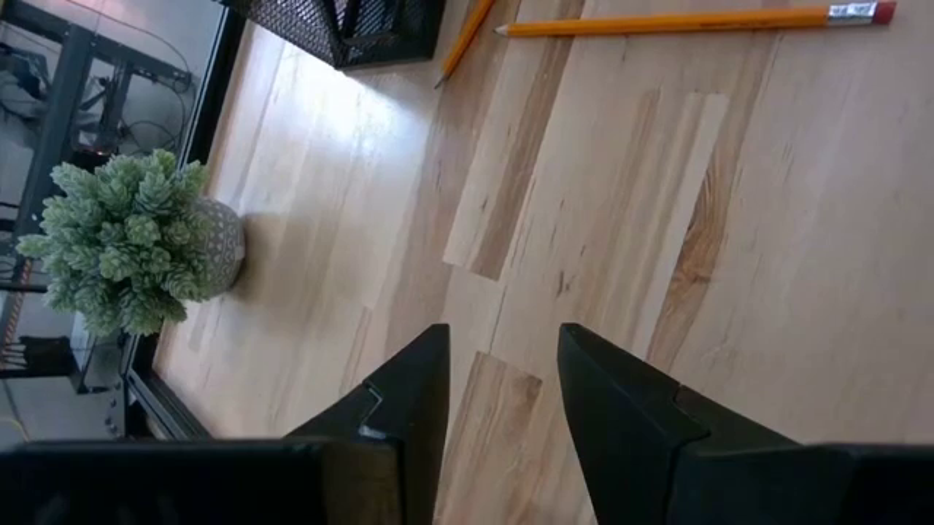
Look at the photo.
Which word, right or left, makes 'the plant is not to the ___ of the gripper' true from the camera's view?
Right.
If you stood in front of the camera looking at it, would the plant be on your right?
Yes.
